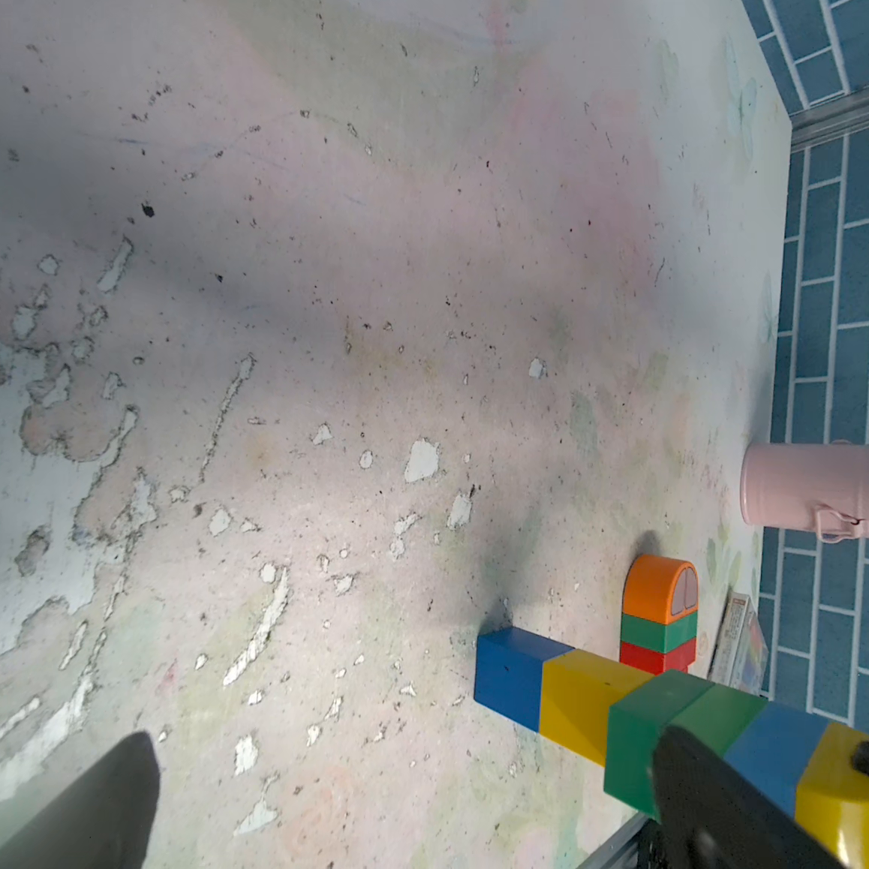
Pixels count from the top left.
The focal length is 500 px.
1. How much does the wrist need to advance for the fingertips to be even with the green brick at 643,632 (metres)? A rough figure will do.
Approximately 0.21 metres.
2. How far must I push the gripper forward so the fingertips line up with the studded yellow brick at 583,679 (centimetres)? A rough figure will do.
The studded yellow brick at 583,679 is 9 centimetres ahead.
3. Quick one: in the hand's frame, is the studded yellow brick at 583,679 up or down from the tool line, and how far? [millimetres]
Move the gripper 98 millimetres down.
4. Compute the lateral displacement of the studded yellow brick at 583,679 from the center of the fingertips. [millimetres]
79 millimetres to the right, roughly.
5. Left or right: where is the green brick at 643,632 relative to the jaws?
For the green brick at 643,632, it's right.
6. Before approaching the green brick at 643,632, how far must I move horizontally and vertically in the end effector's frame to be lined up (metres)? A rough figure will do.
The gripper should go 0.17 metres to the right and 0.18 metres down.
